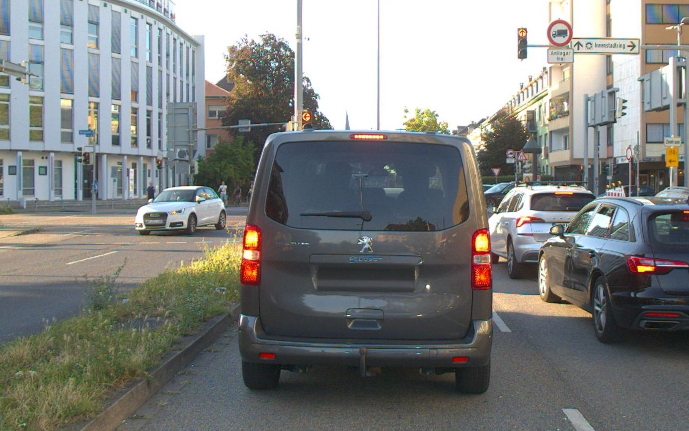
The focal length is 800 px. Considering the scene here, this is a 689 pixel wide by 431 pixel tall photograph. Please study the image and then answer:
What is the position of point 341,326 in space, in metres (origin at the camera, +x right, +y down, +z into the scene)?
(-0.02, 0.72, 5.53)

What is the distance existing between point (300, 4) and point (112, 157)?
165ft

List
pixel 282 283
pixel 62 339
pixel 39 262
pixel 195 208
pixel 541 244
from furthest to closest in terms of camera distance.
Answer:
1. pixel 195 208
2. pixel 39 262
3. pixel 541 244
4. pixel 62 339
5. pixel 282 283

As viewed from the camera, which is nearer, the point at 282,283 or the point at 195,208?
the point at 282,283

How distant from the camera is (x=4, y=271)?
15398 mm

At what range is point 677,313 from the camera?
711cm

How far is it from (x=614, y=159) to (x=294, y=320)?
6172cm

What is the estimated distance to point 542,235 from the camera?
1303 centimetres

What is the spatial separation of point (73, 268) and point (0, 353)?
8294mm

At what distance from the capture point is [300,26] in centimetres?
2118

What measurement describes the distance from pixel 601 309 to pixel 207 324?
4.05 metres

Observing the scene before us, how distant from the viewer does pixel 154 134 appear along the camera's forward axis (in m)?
71.7

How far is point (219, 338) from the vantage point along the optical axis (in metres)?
8.14

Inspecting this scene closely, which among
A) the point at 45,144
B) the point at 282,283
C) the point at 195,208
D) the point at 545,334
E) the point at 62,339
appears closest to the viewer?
the point at 282,283

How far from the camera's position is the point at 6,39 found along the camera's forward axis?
5865cm

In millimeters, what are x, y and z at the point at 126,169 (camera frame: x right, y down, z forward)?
(-17980, -3622, 67601)

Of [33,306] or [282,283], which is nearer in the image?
[282,283]

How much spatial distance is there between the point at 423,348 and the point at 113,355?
2246 mm

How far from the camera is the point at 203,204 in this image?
1020 inches

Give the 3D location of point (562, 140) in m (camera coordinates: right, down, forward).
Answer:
(19.99, -6.48, 72.27)

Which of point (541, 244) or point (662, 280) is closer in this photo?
point (662, 280)

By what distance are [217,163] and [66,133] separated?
17.2 meters

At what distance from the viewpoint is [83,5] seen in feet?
207
